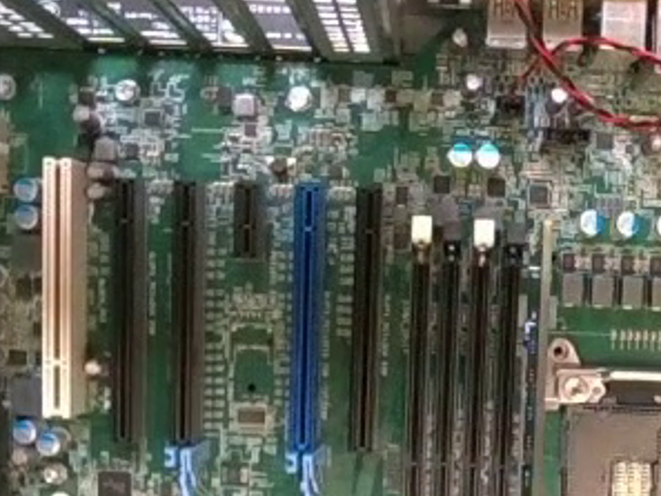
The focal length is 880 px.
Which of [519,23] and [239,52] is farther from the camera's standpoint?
[239,52]

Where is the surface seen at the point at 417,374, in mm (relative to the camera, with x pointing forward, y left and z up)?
(299, -30, -44)

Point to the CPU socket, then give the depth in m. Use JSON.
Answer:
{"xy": [633, 470], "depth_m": 0.291}

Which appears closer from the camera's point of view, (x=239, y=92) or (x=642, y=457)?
(x=642, y=457)

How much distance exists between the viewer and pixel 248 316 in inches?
12.26

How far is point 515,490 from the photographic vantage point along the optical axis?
0.295 m

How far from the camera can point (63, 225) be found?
304 millimetres

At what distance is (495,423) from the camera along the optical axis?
0.297 m

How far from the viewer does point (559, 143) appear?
29.5cm

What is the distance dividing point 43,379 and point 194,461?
56 mm

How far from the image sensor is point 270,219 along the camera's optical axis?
31.2cm

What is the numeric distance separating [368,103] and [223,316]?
0.089m

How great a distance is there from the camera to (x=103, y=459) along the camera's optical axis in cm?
31.4

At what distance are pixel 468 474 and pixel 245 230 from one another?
11.3cm

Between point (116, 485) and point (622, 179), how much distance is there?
0.207 metres

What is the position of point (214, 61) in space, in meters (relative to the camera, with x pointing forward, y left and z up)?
(0.318, 0.038, 0.063)

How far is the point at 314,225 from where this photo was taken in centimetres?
30.0
